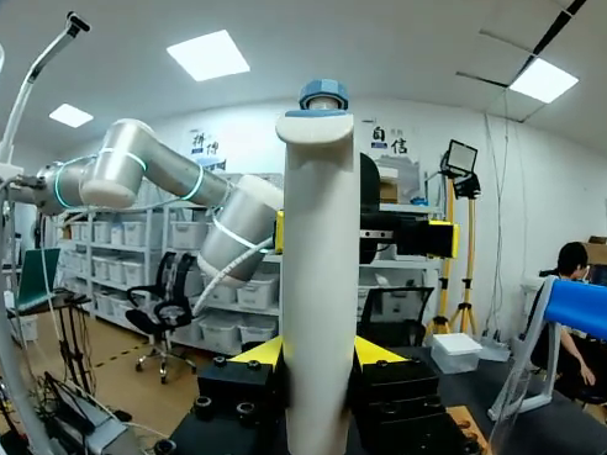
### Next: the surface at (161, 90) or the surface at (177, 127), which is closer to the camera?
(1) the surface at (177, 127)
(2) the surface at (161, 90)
2

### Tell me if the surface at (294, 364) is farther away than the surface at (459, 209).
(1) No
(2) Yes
1

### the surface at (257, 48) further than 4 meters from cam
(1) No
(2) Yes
1

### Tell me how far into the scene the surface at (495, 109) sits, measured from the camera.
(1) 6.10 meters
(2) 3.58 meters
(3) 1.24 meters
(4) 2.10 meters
4

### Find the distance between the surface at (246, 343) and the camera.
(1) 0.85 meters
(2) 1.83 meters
2

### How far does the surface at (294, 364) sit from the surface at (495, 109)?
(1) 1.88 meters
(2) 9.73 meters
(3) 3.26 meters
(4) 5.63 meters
3

